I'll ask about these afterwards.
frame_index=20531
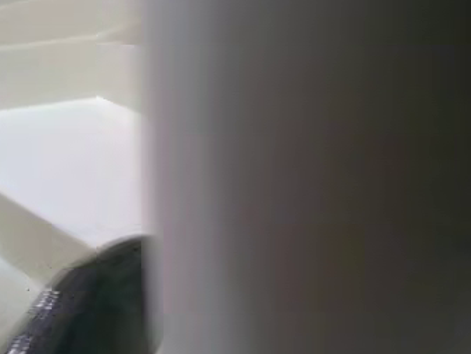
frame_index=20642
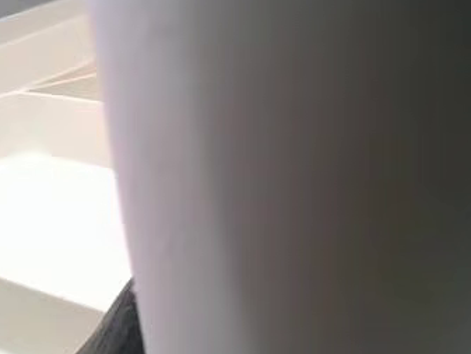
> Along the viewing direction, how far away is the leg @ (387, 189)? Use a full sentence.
Along the camera's viewing axis, the leg @ (387, 189) is 1.9 inches out.
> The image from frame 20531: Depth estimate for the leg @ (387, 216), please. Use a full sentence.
The leg @ (387, 216) has a depth from the camera of 2.0 inches.
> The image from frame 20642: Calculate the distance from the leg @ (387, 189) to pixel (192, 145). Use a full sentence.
The distance separating the leg @ (387, 189) and pixel (192, 145) is roughly 0.7 inches.
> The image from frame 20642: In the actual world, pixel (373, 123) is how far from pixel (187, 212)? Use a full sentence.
Pixel (373, 123) and pixel (187, 212) are 0.8 inches apart.
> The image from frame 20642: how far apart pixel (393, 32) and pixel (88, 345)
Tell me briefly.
Straight-line distance, pixel (393, 32) to pixel (88, 345): 2.1 inches.
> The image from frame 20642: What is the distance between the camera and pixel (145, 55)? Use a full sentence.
Along the camera's viewing axis, pixel (145, 55) is 2.2 inches out.
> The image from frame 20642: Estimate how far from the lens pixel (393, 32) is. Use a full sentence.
Looking through the camera, pixel (393, 32) is about 1.7 inches away.
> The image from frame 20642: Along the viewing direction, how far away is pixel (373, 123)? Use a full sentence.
Relative to the camera, pixel (373, 123) sits at a depth of 1.8 inches.
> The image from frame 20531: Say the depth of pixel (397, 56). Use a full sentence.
Relative to the camera, pixel (397, 56) sits at a depth of 1.8 inches.
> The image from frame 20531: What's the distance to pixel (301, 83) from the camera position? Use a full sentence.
In camera coordinates, pixel (301, 83) has a depth of 1.9 inches.
